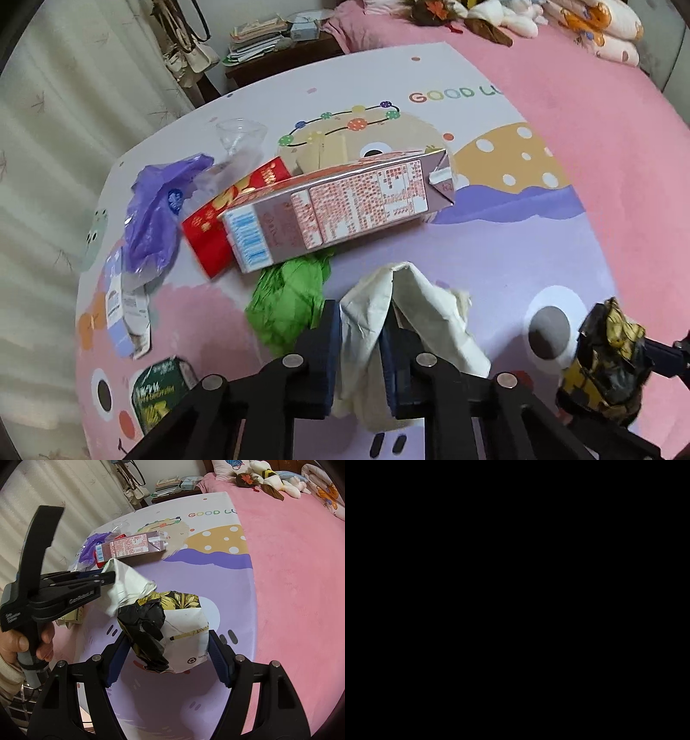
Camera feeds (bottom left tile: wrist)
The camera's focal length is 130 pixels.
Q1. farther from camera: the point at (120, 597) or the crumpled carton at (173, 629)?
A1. point at (120, 597)

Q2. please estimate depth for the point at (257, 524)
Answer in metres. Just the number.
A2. 0.366

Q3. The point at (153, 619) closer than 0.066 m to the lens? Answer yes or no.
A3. no

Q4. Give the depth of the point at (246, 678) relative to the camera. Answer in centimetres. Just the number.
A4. 5.2

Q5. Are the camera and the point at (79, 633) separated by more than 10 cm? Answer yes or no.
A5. yes

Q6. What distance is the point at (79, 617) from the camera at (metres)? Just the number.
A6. 0.247

